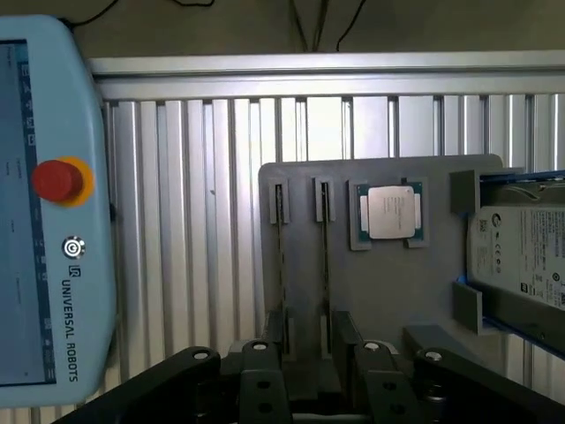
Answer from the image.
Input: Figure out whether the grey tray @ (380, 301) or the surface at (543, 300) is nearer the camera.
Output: Going with the surface at (543, 300).
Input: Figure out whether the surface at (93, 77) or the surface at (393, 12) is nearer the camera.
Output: Going with the surface at (93, 77).
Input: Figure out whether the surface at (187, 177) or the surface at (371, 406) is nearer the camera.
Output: Going with the surface at (371, 406).
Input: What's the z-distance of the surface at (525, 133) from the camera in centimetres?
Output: It's roughly 30.5cm from the lens.
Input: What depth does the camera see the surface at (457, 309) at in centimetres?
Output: 28.8cm from the camera.
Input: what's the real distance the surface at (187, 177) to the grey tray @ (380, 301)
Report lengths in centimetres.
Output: Around 19.8cm.
